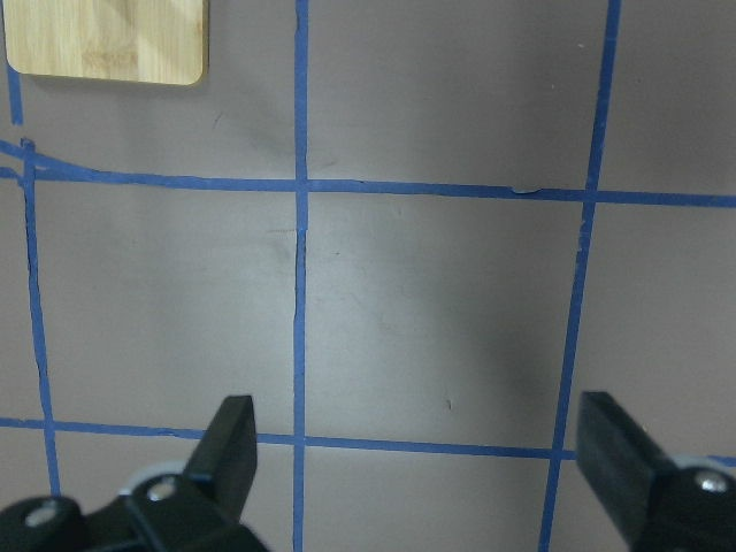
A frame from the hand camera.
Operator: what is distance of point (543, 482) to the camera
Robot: Maybe 50.1 centimetres.
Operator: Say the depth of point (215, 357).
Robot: The depth is 48.5 centimetres.
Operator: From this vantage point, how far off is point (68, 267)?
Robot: Maybe 47.0 centimetres.
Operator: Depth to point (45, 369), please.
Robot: That's 49.3 centimetres.
